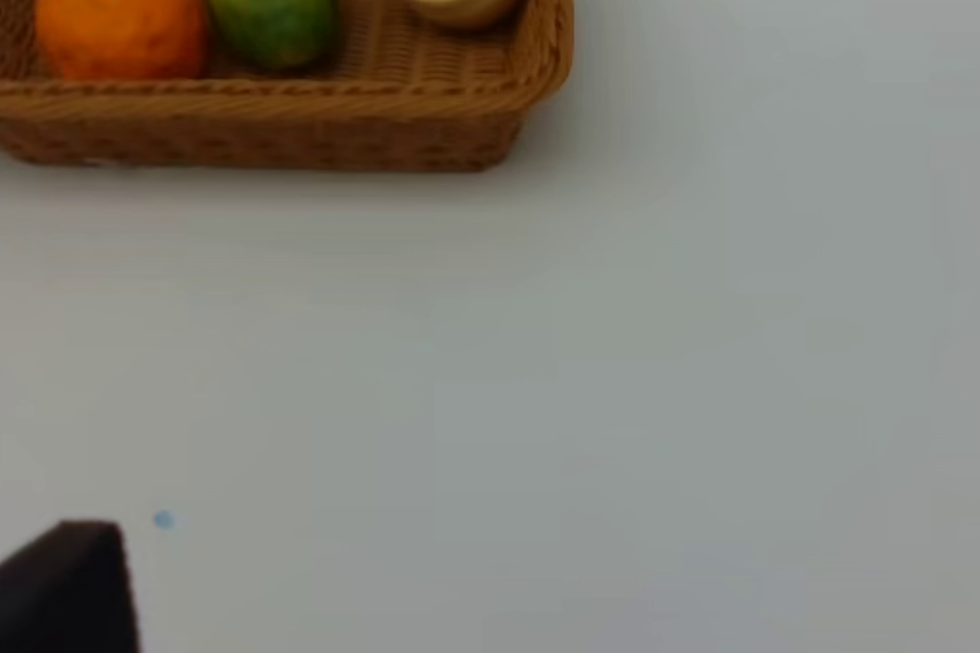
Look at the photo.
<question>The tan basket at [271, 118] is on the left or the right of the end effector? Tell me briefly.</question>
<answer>Hmm, left.</answer>
